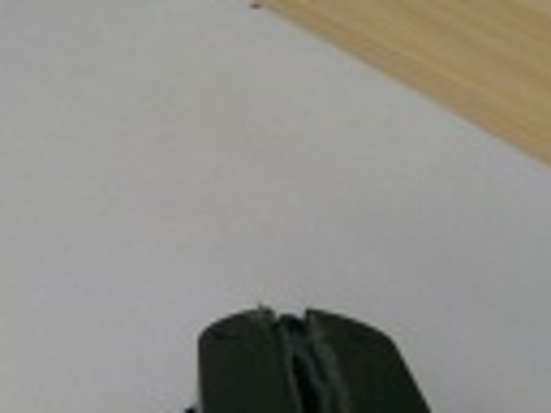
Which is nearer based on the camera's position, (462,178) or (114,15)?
(462,178)

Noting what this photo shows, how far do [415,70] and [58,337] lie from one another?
163mm

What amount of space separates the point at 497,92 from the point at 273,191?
0.097 meters

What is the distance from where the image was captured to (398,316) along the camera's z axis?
0.246 m

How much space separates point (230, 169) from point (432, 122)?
6.2 centimetres

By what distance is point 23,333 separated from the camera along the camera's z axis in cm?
25.4

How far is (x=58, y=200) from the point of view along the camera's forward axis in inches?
11.31

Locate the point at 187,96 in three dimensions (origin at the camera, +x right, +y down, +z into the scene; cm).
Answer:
(-3.0, -3.5, 31.2)

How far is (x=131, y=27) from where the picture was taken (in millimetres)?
341

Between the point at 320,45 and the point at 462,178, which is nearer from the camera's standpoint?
the point at 462,178

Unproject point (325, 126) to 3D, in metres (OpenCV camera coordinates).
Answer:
(0.014, -0.024, 0.296)

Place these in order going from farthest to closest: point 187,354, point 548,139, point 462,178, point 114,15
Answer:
point 114,15, point 548,139, point 462,178, point 187,354

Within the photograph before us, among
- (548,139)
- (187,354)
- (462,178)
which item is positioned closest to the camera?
(187,354)

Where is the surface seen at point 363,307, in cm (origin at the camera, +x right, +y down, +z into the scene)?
(2.3, 2.7, 24.9)

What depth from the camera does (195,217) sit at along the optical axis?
27.6cm

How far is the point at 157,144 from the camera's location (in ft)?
0.983

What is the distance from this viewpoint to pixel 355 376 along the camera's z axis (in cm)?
9.4

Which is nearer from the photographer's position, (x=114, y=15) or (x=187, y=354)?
(x=187, y=354)

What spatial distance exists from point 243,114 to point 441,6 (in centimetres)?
10.3

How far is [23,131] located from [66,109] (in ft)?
0.053

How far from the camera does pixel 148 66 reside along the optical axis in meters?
0.325

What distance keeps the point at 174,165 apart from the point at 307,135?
42 mm

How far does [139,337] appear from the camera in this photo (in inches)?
9.82
